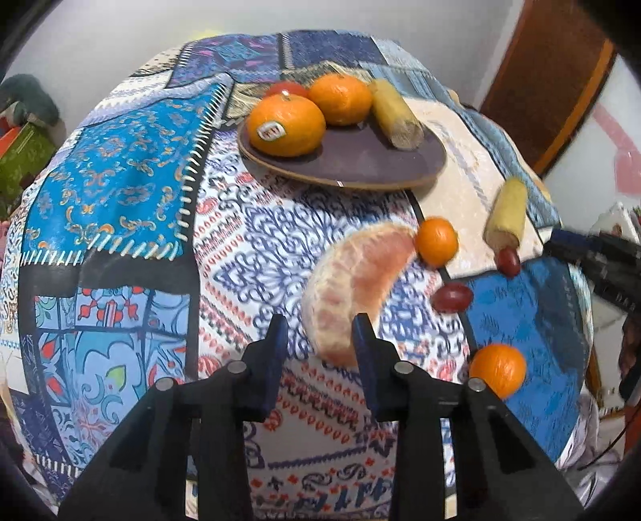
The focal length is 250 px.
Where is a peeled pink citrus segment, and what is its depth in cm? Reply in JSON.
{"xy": [352, 279], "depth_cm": 12.8}
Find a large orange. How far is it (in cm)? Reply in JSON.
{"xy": [285, 125], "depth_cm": 15.3}
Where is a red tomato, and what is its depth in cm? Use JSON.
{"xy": [292, 87], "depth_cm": 19.3}
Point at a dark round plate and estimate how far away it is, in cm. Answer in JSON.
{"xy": [352, 156], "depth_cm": 19.9}
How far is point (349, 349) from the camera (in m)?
0.12
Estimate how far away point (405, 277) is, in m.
0.15
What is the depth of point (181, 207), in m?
0.16
